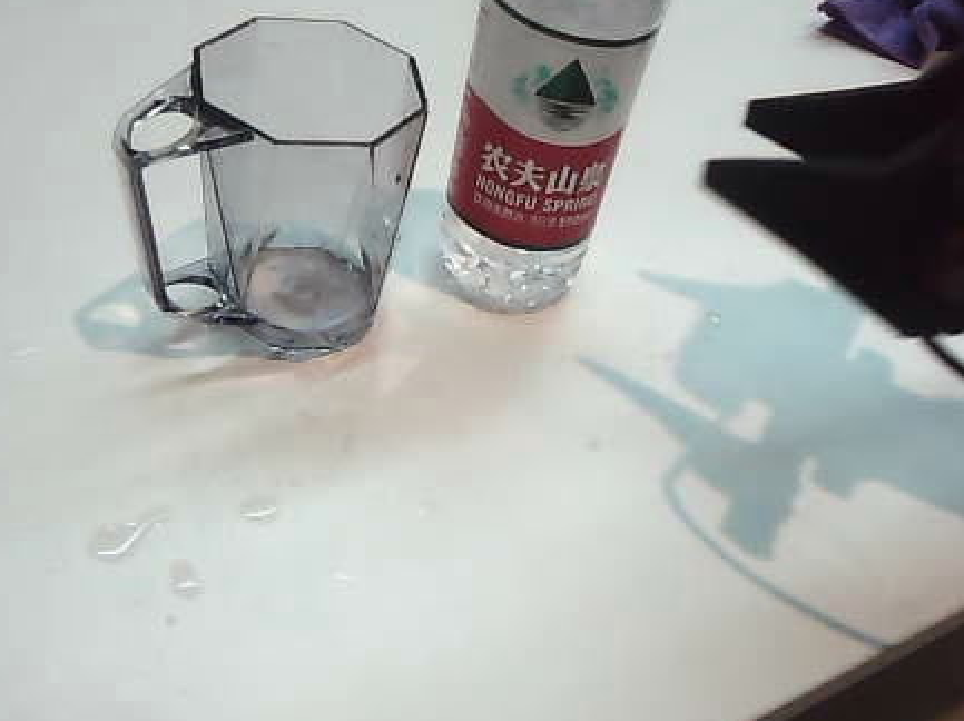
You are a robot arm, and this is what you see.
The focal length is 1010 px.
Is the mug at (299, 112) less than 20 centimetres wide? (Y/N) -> Y
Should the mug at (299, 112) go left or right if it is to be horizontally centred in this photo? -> Right
